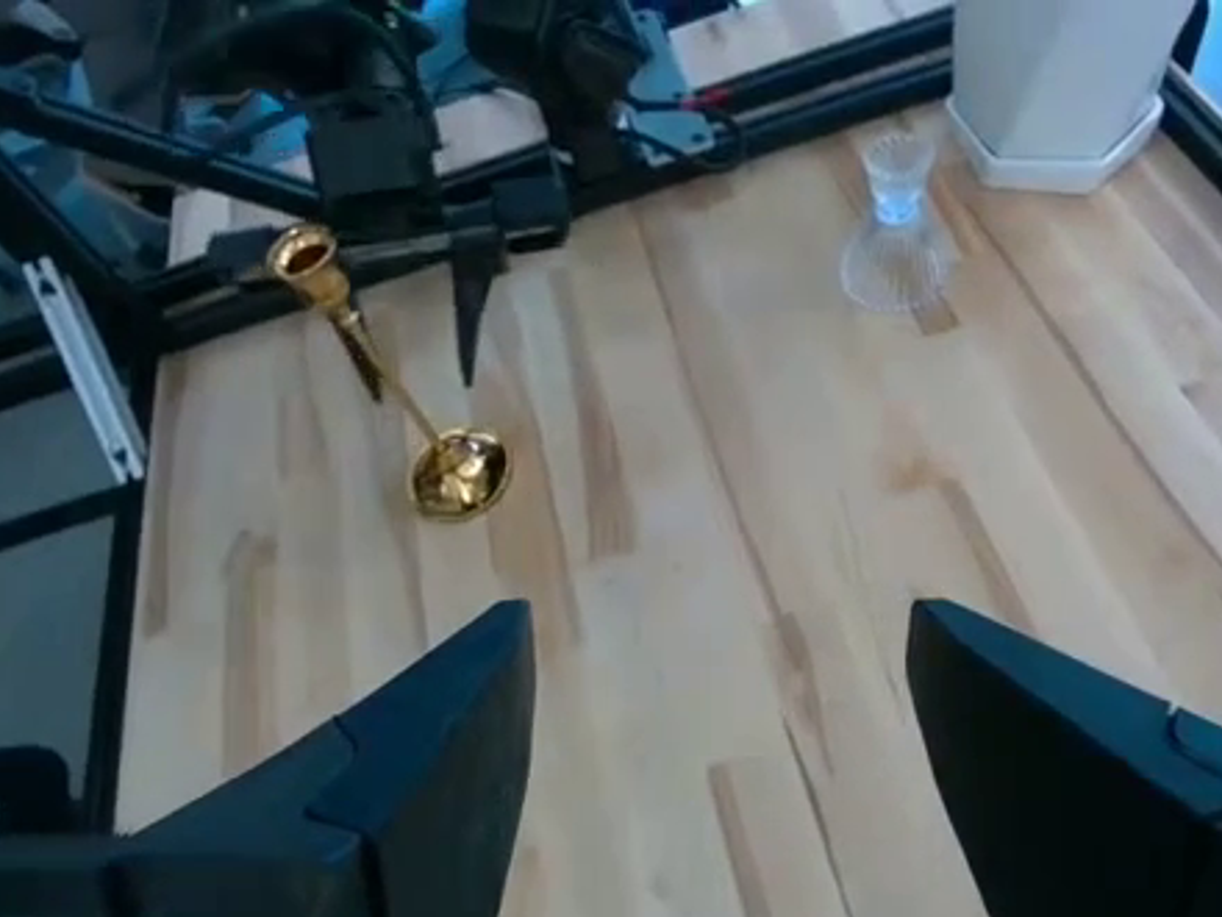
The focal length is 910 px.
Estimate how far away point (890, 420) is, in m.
0.52
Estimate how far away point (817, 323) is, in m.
0.57
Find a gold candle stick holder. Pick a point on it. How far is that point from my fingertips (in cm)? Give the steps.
Where the fingertips would meet: at (744, 648), depth ≈ 10.9 cm
Gold candle stick holder: at (459, 473), depth ≈ 55.8 cm
Forward = object depth − fingertip depth = 55.8 − 10.9 = 44.9 cm
Right of the fingertips ≈ -13.1 cm
Down from the fingertips ≈ -3.1 cm
Distance = √(forward² + right² + down²) = √(44.9² + (-13.1)² + (-3.1)²) = 46.9 cm
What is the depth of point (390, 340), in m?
0.64
